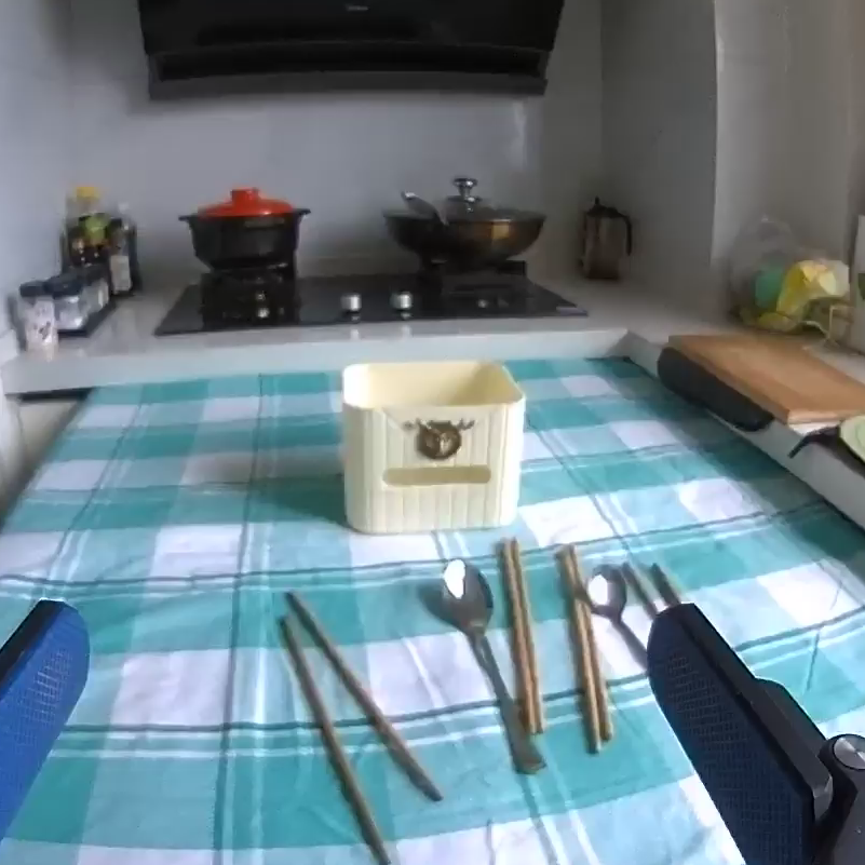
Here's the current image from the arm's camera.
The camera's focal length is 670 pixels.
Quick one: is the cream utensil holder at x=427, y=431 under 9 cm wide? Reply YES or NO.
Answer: NO
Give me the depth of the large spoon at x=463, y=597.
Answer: Close to 49 cm.
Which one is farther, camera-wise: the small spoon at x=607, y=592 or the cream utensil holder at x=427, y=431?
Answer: The cream utensil holder, it's more distant.
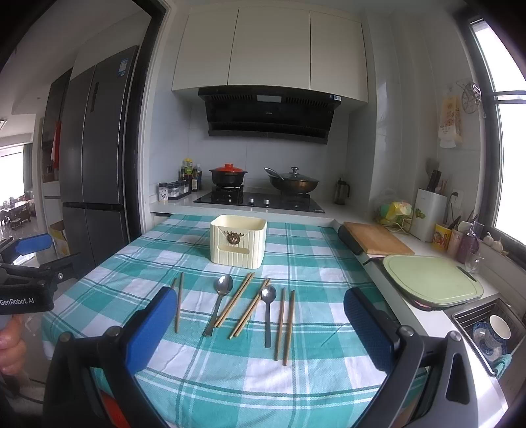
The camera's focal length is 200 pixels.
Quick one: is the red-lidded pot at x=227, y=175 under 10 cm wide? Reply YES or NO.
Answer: NO
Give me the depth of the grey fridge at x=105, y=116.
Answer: Close to 83 cm.
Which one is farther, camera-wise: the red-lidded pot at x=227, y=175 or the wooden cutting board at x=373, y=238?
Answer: The red-lidded pot, it's more distant.
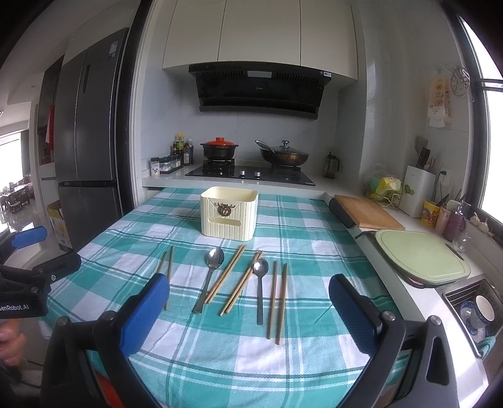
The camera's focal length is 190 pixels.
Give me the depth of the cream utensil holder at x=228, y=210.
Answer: Close to 54 cm.
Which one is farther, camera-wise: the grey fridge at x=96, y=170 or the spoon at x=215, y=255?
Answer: The grey fridge, it's more distant.
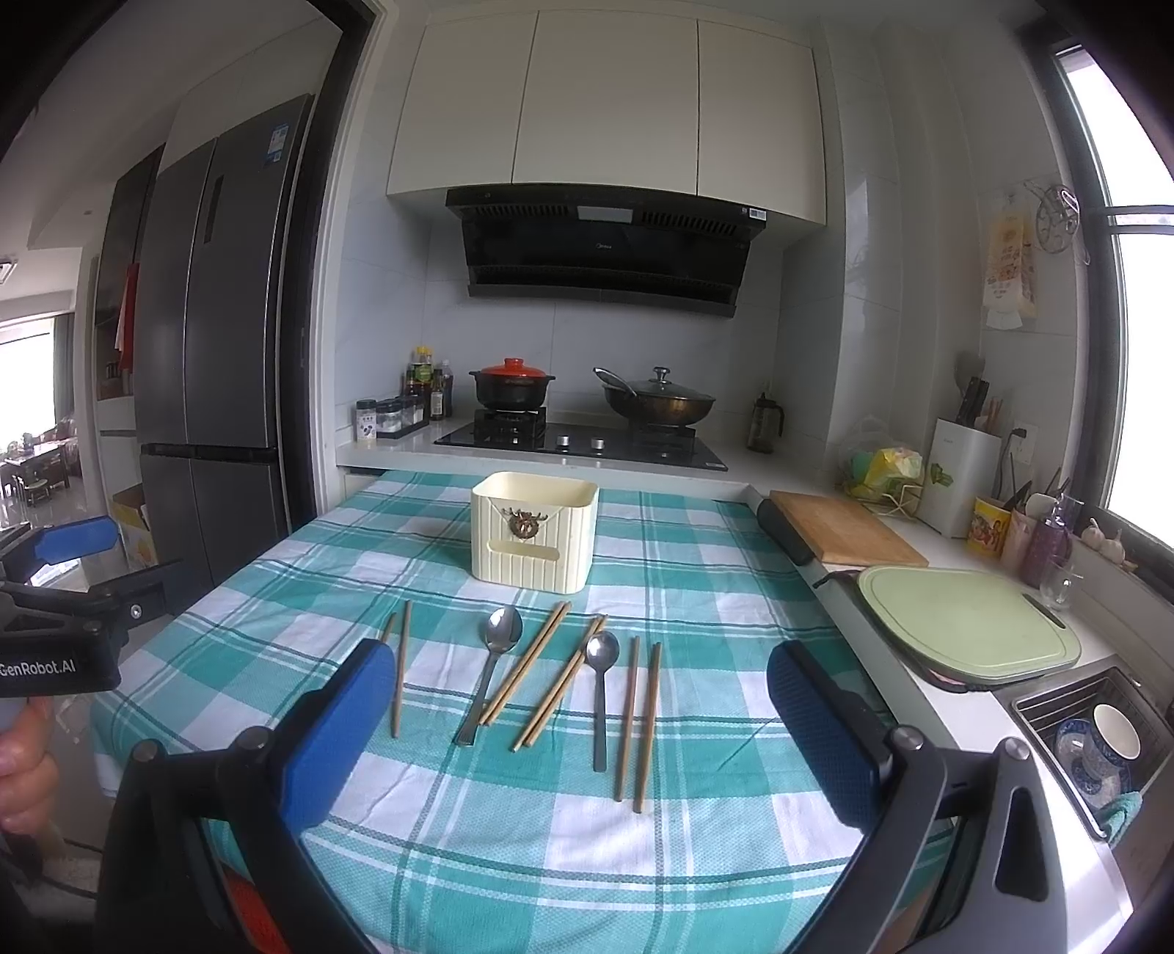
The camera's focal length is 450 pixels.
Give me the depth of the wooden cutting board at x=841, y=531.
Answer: Close to 68 cm.
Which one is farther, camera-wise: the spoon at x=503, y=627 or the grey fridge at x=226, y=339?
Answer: The grey fridge, it's more distant.
